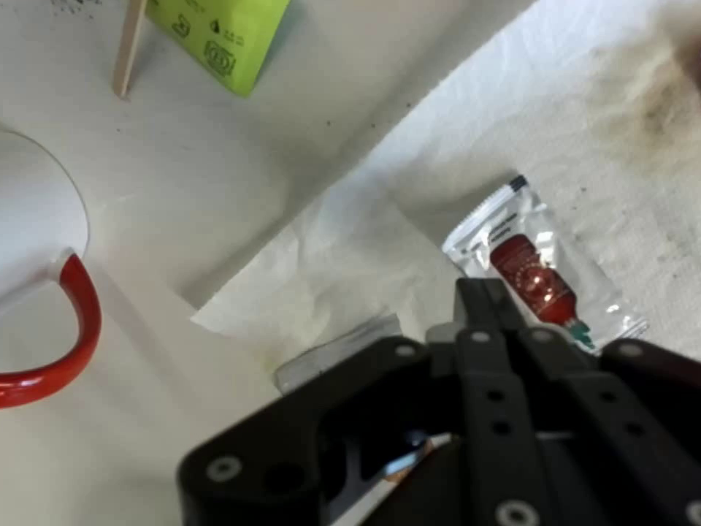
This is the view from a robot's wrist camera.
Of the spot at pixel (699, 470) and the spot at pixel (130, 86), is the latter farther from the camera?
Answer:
yep
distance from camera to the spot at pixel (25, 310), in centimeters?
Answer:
29.4
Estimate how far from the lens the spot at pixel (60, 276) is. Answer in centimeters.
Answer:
24.1
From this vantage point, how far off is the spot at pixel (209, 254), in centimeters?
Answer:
23.9
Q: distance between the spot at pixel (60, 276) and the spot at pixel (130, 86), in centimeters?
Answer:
8.8
